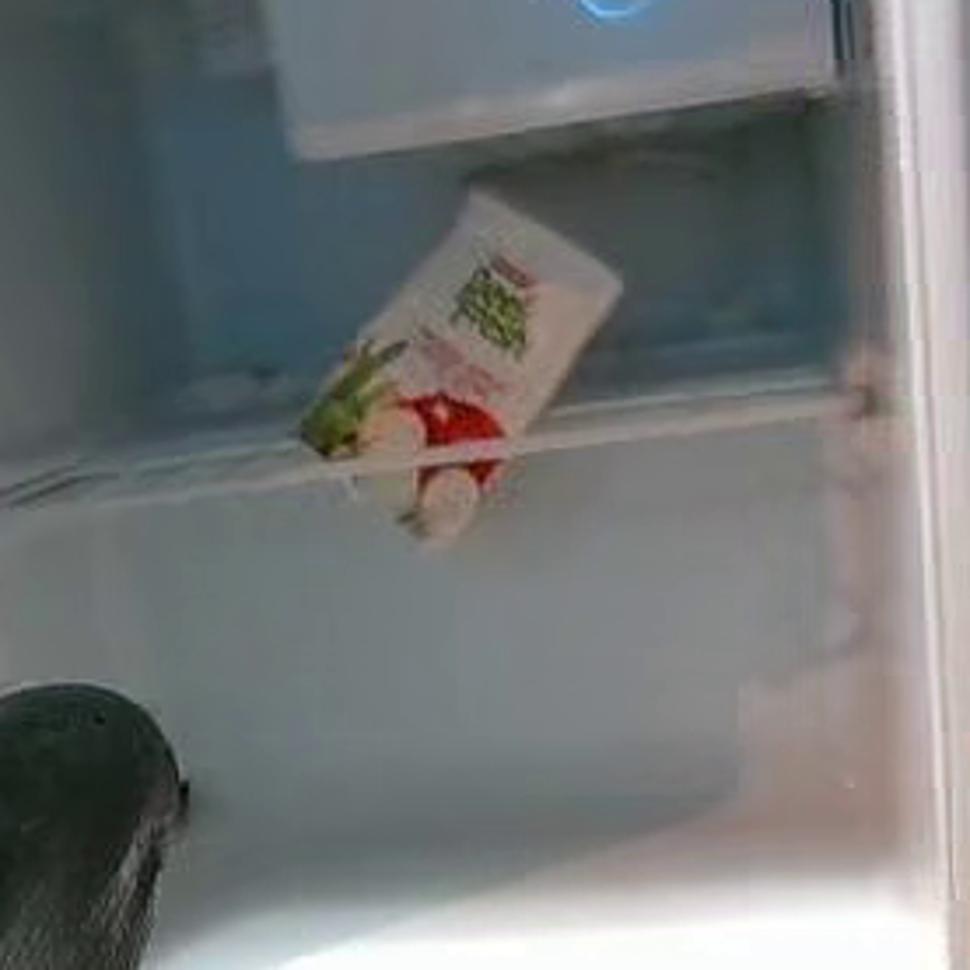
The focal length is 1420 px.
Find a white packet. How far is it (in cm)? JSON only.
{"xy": [453, 362], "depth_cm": 53.6}
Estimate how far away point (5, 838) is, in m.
0.076
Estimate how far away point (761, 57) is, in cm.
46.0
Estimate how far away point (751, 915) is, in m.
0.522
